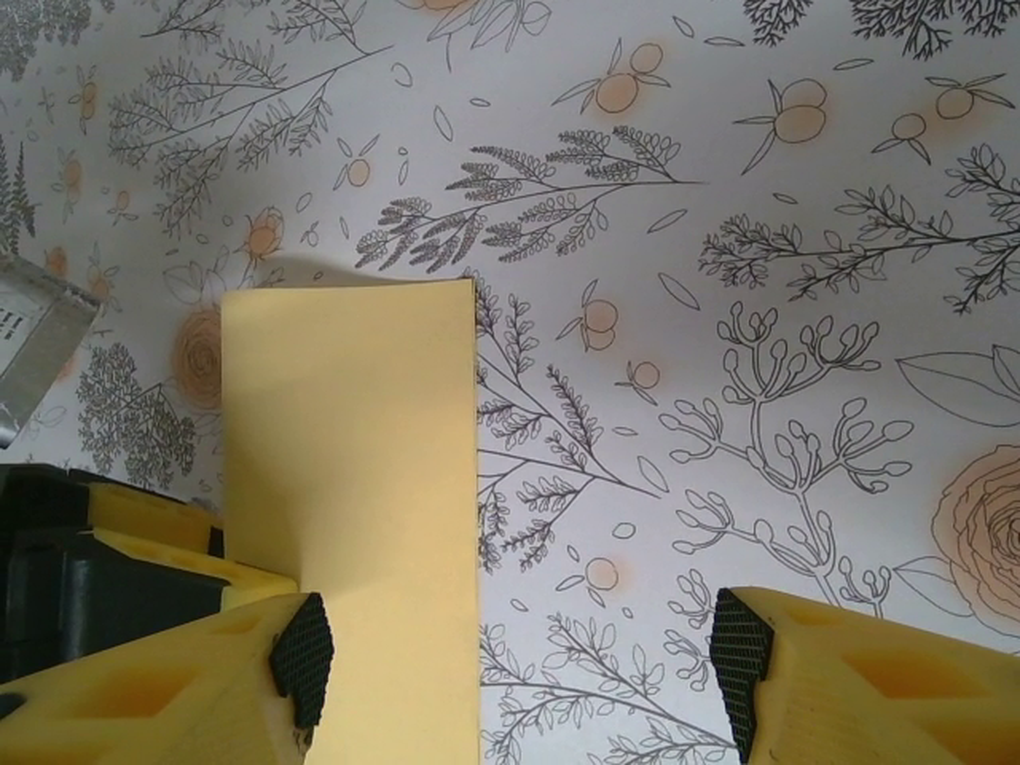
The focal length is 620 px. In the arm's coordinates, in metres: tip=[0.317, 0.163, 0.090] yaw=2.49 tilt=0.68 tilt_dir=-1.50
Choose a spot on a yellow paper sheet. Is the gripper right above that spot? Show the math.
Yellow paper sheet: at (348, 383)
Going straight down, the gripper lands at: (659, 531)
Offset right in the image ≈ -0.099 m
Offset up in the image ≈ 0.042 m
Image right, in the arm's axes = (cos(yaw), sin(yaw)) = (cos(2.49), sin(2.49)) = (-0.795, 0.606)
Image up, in the arm's axes = (-sin(yaw), cos(yaw)) = (-0.606, -0.795)
Move = offset right × image right + offset up × image up = -0.099 × (-0.795, 0.606) + 0.042 × (-0.606, -0.795) = (0.053, -0.093) m
Goal = tip + move = (0.317, 0.163) + (0.053, -0.093) = (0.370, 0.070) m
Length of the move = √(0.053² + (-0.093)²) = 0.107 m
Lined up (within 0.02 m)? 0.107 ≥ 0.02, so no
